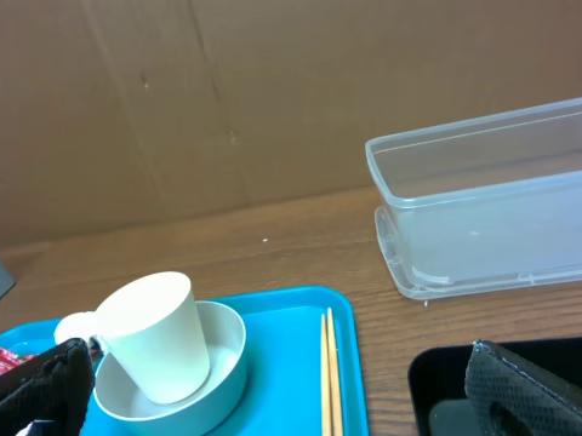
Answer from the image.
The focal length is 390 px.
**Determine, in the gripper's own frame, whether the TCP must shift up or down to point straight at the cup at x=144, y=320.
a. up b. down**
b. down

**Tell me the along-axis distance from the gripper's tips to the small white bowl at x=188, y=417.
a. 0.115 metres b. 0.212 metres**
a. 0.115 metres

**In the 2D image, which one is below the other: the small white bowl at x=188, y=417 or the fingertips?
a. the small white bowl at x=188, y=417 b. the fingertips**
a. the small white bowl at x=188, y=417

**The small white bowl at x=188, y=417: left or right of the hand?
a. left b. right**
a. left

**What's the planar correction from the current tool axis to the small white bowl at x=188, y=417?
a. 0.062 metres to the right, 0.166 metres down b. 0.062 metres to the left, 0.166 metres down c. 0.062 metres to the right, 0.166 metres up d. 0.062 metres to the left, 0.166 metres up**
b. 0.062 metres to the left, 0.166 metres down

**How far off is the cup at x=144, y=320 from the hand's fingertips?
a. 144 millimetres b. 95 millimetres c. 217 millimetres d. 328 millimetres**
c. 217 millimetres

